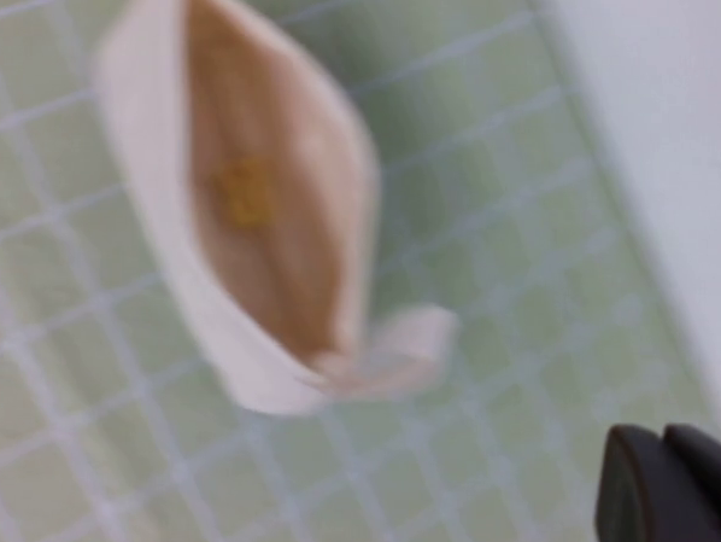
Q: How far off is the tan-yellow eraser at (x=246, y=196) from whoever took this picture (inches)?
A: 16.2
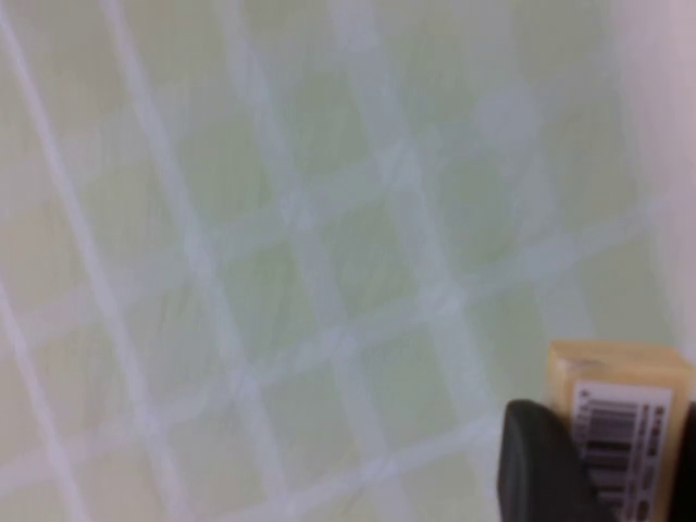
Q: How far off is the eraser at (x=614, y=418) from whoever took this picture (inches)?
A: 4.3
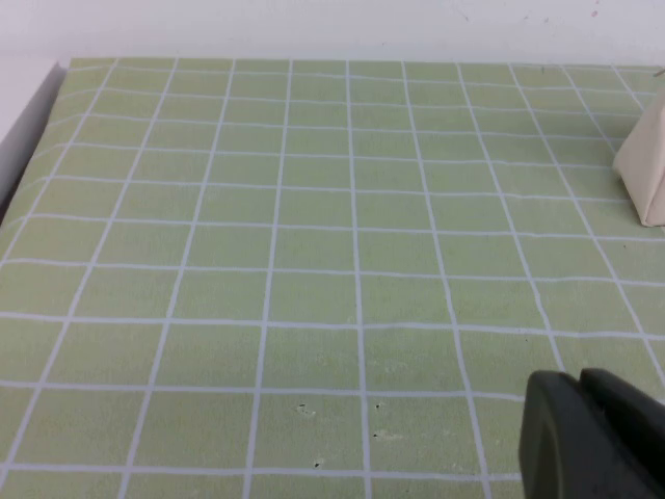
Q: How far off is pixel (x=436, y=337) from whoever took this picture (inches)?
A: 13.4
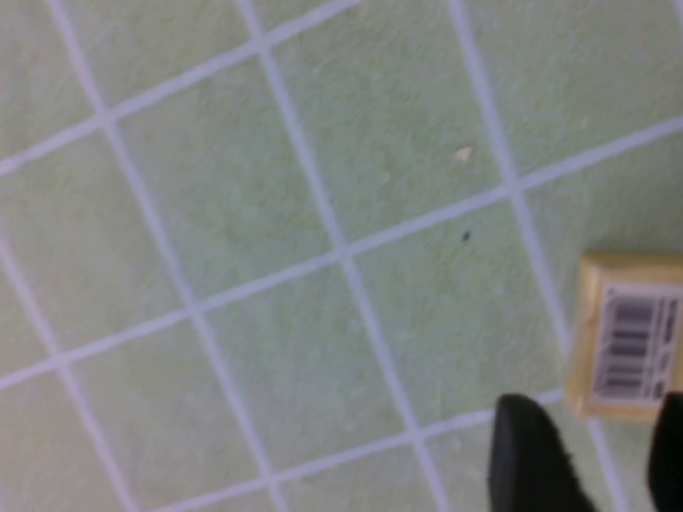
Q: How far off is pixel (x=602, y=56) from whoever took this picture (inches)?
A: 5.6
